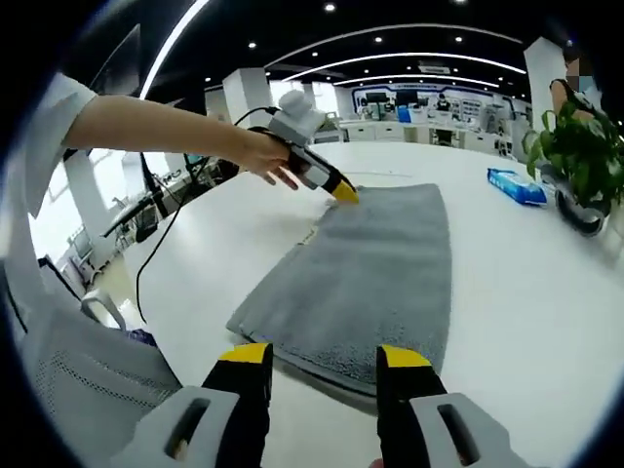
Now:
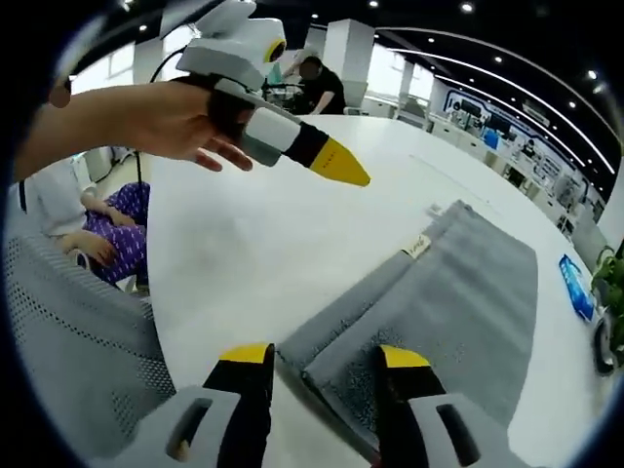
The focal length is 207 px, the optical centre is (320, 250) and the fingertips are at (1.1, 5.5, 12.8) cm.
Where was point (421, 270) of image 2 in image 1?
[308, 248]
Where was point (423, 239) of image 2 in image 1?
[314, 229]
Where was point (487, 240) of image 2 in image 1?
[376, 200]
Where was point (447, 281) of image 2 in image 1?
[331, 246]
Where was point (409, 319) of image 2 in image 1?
[304, 278]
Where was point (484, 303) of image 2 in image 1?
[378, 244]
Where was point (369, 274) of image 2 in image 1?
[273, 266]
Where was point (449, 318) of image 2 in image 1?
[340, 266]
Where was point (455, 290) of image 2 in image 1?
[342, 247]
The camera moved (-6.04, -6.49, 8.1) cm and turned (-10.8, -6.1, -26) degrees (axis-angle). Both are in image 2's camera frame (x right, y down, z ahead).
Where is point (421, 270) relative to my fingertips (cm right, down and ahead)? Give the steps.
In image 1: (308, 248)
Lens distortion: too large to triangulate
Estimated depth ~ 16.8 cm
Right of the camera ~ 9.0 cm
Down from the camera ~ 1.8 cm
From the fingertips = (right, down, depth) - fingertips = (9.0, 1.8, 16.8) - (1.1, 5.5, 12.8) = (7.9, -3.7, 4.0) cm
Would closing now pinch that exact spot? no
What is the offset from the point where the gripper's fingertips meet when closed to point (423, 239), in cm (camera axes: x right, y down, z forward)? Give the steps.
In image 1: (314, 229)
Lens distortion: too large to triangulate
Estimated depth ~ 20.1 cm
Right of the camera ~ 11.0 cm
Down from the camera ~ -1.2 cm
From the fingertips = (right, down, depth) - fingertips = (11.0, -1.2, 20.1) - (1.1, 5.5, 12.8) = (9.9, -6.7, 7.3) cm
Would closing now pinch that exact spot? no
